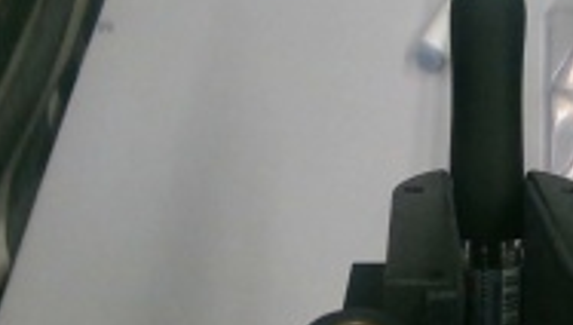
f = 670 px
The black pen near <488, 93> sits eight centimetres from the camera.
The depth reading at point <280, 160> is twenty-three centimetres.
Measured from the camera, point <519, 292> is eight centimetres away.
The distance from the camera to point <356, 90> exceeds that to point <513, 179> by sixteen centimetres.
